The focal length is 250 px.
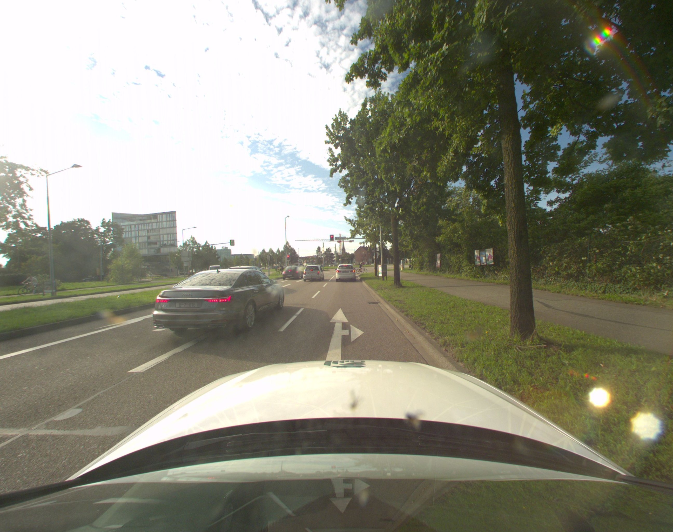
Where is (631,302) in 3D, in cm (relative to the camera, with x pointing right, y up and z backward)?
(758, -98, -657)

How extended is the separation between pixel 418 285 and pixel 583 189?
306 inches

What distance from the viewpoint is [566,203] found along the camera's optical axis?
11.6m

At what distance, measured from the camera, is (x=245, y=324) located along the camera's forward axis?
5.74 m

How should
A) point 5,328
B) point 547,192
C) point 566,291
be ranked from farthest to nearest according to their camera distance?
point 547,192 → point 566,291 → point 5,328

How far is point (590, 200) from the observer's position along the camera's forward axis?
10.2 metres

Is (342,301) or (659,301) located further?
(342,301)

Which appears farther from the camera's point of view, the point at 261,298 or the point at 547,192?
the point at 547,192

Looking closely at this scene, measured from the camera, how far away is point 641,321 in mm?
5065

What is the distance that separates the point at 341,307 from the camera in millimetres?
9043

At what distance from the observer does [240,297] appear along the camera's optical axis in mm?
5525

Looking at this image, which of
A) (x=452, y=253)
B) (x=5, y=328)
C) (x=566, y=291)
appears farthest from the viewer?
(x=452, y=253)

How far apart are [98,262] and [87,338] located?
256 ft

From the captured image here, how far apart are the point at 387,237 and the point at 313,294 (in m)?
11.9

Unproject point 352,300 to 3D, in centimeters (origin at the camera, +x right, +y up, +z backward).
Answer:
(50, -153, -1075)

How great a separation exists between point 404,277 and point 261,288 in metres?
17.6

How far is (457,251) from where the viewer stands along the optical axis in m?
18.2

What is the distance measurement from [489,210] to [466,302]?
14.6 m

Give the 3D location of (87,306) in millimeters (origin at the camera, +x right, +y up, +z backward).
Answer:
(-9429, -1529, -9343)

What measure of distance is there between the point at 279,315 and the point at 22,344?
5.52 m

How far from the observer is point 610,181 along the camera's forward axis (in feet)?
32.0

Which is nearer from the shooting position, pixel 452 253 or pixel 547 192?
pixel 547 192

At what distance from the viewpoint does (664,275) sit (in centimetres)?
635
